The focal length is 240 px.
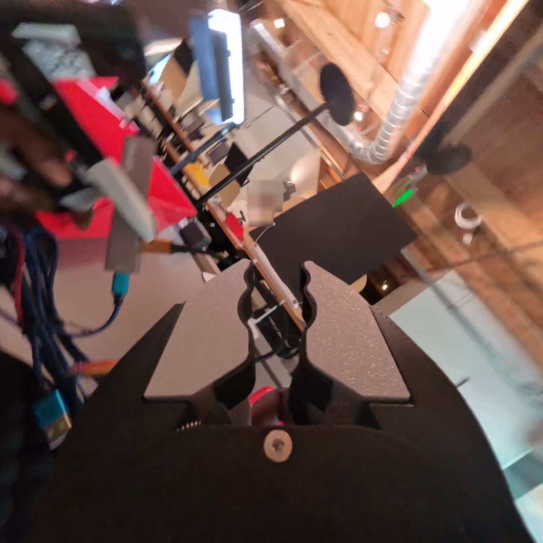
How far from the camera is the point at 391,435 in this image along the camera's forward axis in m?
0.05

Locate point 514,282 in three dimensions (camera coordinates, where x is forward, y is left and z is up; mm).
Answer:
(3393, -3490, -165)

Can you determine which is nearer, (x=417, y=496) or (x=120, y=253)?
(x=417, y=496)

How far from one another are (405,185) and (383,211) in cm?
325.2

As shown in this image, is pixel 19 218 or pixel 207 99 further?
pixel 207 99

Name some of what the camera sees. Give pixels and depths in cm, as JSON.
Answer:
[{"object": "orange plug", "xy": [155, 247], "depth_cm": 18.6}, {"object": "teal plug", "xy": [121, 283], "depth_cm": 18.0}, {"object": "hub", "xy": [122, 252], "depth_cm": 17.8}]

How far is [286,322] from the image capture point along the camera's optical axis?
1908 mm

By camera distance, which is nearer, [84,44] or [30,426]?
[30,426]

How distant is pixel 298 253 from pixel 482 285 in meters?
4.53

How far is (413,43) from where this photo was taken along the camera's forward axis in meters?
2.66

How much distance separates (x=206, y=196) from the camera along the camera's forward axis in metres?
1.80

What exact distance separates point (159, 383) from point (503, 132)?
3596mm

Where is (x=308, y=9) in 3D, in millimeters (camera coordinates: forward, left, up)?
(3416, -519, 3562)

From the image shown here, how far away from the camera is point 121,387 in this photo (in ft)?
0.21

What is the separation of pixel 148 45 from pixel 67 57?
100.2 centimetres

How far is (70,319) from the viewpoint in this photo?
23.2cm

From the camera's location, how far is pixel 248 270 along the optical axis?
0.12 metres

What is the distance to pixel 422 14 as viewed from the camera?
242.6cm
